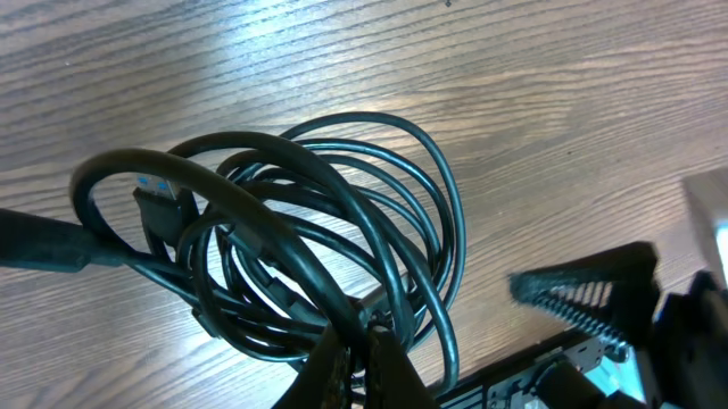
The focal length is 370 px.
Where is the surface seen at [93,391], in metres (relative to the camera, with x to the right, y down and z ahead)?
(-0.219, 0.151, 0.295)

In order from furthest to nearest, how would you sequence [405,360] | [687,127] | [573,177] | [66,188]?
[687,127], [573,177], [66,188], [405,360]

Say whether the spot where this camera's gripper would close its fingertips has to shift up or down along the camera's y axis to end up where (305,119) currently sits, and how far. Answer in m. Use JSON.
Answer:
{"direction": "up", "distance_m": 0.097}

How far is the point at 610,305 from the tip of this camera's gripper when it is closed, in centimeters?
19.4

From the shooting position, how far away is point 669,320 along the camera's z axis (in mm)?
199

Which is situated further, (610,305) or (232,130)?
(232,130)

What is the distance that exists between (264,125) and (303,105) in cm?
3.2

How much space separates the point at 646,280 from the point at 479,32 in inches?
8.54

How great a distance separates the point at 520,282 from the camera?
0.760ft

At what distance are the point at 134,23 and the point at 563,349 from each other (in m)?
0.574

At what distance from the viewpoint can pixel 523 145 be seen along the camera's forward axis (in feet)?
1.190

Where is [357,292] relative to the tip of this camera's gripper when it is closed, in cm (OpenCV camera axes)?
(-0.6, 5.1, 26.1)

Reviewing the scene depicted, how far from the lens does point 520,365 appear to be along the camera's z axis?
47.5 cm

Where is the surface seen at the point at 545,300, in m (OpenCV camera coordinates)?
(0.112, 0.059, 0.229)

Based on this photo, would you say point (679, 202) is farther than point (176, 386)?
Yes

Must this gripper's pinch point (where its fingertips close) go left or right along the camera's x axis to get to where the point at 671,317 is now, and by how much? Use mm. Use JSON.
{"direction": "right", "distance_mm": 167}

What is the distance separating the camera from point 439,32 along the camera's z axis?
288mm

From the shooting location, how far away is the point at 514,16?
0.307 metres

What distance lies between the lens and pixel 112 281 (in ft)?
0.881

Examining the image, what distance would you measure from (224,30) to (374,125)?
4.94 inches

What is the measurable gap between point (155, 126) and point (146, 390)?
0.228 metres

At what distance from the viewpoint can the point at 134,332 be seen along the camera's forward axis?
0.950ft

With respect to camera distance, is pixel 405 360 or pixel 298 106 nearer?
pixel 405 360

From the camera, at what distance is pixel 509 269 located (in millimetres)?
425

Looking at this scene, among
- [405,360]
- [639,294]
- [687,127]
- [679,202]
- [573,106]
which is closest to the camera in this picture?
[405,360]

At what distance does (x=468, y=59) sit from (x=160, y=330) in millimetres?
335

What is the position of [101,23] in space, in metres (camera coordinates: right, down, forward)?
(-0.153, -0.106, 0.212)
